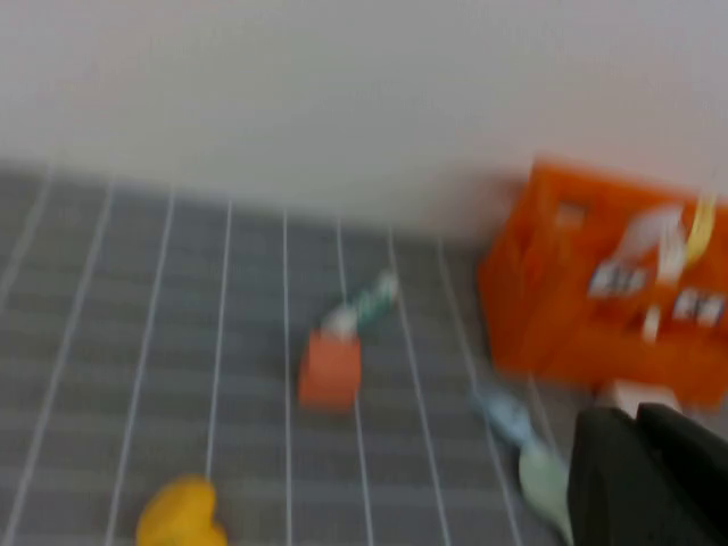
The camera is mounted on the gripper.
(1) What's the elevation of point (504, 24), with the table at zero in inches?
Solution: about 8.1 in
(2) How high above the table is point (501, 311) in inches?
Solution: about 1.2 in
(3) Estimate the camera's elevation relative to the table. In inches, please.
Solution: about 14.8 in
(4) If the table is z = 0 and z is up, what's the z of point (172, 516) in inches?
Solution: about 1.4 in
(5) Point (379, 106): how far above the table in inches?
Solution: about 4.5 in
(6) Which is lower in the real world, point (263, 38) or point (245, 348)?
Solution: point (245, 348)
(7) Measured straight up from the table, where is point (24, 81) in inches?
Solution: about 2.7 in
